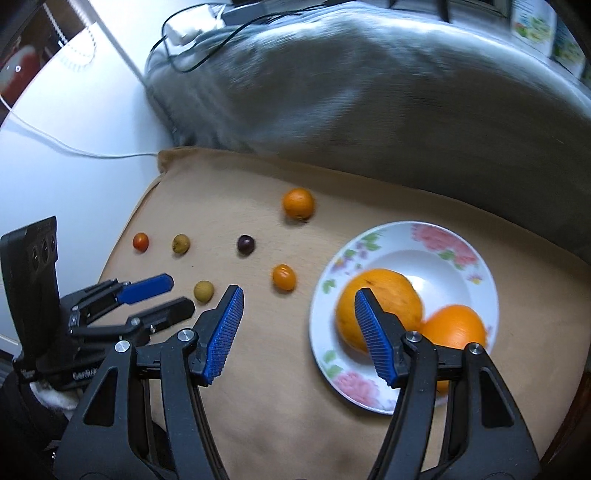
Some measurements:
Query: Check whether the distance from the camera to pixel column 360, row 205 exceeds 10 cm.
A) No
B) Yes
Result: B
Query: Compare the depth of pixel column 341, row 227 and pixel column 458, row 76; which is closer to the camera?
A) pixel column 458, row 76
B) pixel column 341, row 227
Result: A
Query: More than 10 cm between the camera and pixel column 203, row 204?
A) No
B) Yes
Result: B
Query: Camera-to-pixel column 309, row 156 range?
A) 13 cm
B) 25 cm
Result: B
Query: How much further away from here is pixel column 329, row 390 than pixel column 354, row 339?
Result: 2 cm
Query: How far off is pixel column 309, row 156 from pixel column 341, row 227?
A) 17 cm
B) 9 cm
Result: B
Query: Distance between pixel column 360, row 205 and pixel column 458, row 76 please
A) 9 cm
B) 4 cm
C) 18 cm
D) 2 cm
Result: C
